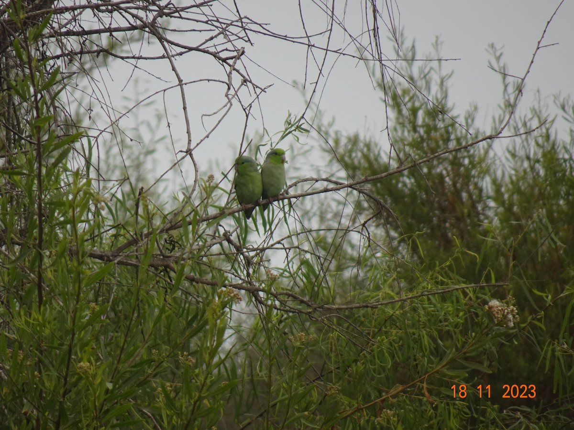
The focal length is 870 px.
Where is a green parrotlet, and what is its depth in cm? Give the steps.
Location: (247, 182)
Opposite edges: (245, 155), (250, 217)
Span in pixels = √((250 − 245)² + (217 − 155)²) = 62 px
Real span ≈ 12.1 cm
Depth = focal length × real span / span in pixels = 870 × 12.1 / 62 = 169.8 cm
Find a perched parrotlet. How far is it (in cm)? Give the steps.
Location: (273, 174)
Opposite edges: (264, 209), (278, 148)
Span in pixels = √((278 − 264)² + (209 − 148)²) = 63 px
Real span ≈ 12.6 cm
Depth = focal length × real span / span in pixels = 870 × 12.6 / 63 = 174.0 cm
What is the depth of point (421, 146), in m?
2.249
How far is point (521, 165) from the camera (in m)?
2.160
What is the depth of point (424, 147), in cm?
225.9
